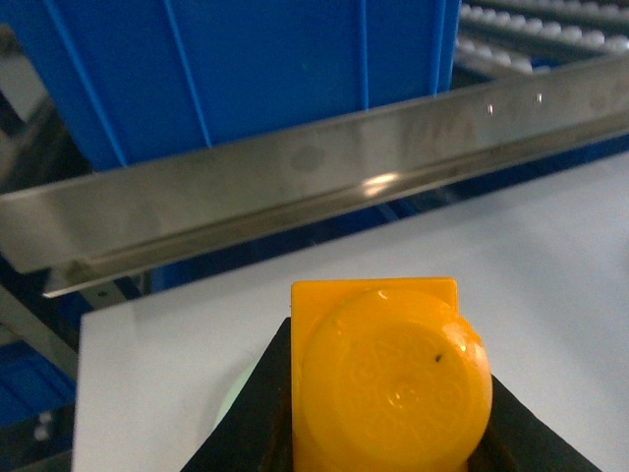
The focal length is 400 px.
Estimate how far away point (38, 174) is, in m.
0.346
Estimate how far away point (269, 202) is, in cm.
35.7
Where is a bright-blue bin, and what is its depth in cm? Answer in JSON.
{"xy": [153, 79], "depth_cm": 27.9}
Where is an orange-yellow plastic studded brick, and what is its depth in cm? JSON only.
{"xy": [391, 378], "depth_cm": 6.2}
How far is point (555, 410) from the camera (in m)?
0.329
